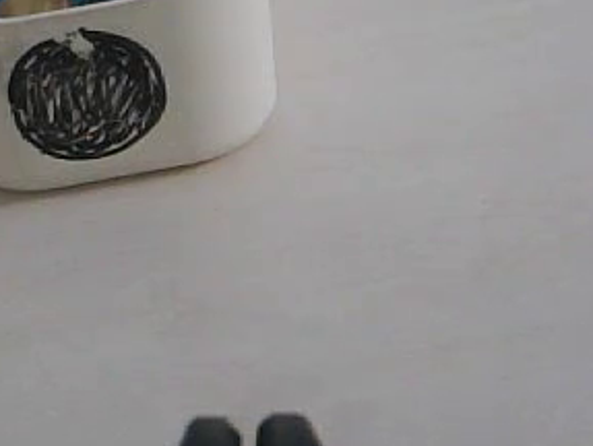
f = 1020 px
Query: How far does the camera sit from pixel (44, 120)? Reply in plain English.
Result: The distance from the camera to pixel (44, 120) is 44.7 centimeters.
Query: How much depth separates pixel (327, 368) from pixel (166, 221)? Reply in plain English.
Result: With pixel (327, 368) set to zero depth, pixel (166, 221) sits at 8.2 centimeters.
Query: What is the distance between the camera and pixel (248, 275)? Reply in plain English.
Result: Seen from the camera, pixel (248, 275) lies at a depth of 41.4 centimeters.
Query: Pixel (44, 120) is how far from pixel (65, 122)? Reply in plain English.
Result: As the crow flies, pixel (65, 122) to pixel (44, 120) is 0.9 centimeters.
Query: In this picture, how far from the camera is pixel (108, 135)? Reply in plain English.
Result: Pixel (108, 135) lies at roughly 45.6 centimeters from the camera.
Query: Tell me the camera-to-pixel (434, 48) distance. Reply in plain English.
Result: Pixel (434, 48) appears at a camera distance of 54.3 centimeters.
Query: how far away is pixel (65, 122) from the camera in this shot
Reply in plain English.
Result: Pixel (65, 122) appears at a camera distance of 44.9 centimeters.
